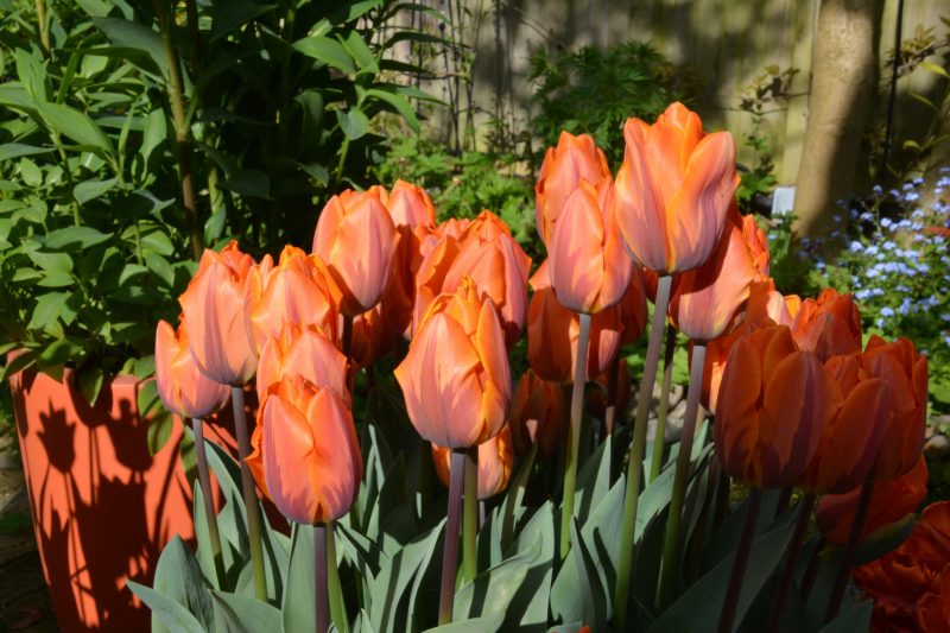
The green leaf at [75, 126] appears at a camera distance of 0.971 metres.
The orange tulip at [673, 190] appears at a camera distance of 0.639 metres.
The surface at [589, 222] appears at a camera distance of 0.669 metres.
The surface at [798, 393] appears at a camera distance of 0.599 metres.
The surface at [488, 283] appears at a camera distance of 0.680 metres.
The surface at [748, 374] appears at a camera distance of 0.611 metres.
